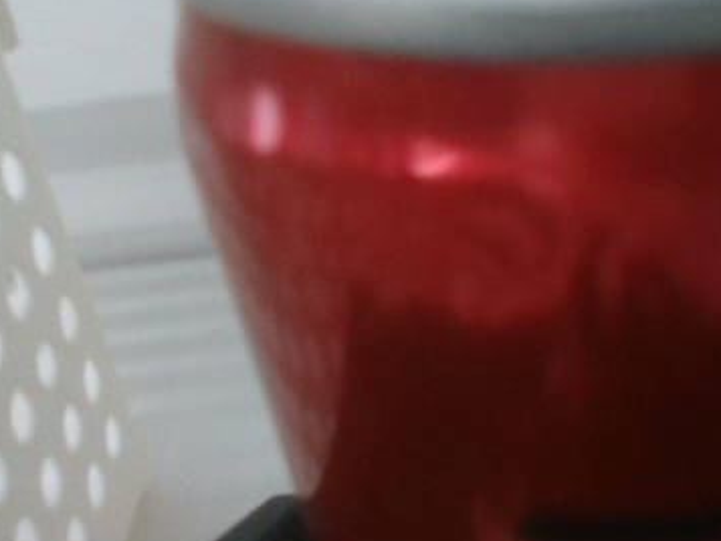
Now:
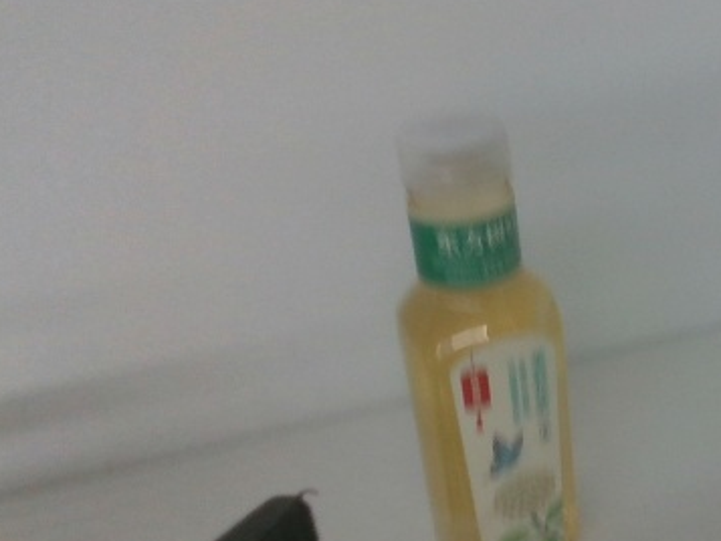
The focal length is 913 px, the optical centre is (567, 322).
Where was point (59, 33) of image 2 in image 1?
out of view
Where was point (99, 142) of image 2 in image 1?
out of view
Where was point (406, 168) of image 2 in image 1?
out of view
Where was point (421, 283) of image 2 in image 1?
out of view
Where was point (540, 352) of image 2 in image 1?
out of view
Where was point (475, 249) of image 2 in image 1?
out of view
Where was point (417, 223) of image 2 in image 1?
out of view
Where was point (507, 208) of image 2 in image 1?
out of view
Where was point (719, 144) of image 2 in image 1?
out of view
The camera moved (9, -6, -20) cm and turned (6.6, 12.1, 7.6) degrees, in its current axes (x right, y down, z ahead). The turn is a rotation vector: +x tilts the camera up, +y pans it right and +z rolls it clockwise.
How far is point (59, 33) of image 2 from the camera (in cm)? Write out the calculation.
Match in image 1: out of view, so can't triangulate
Depth ≈ 39.7 cm
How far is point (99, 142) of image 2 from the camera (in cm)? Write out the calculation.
Match in image 1: out of view, so can't triangulate
Depth ≈ 42.4 cm
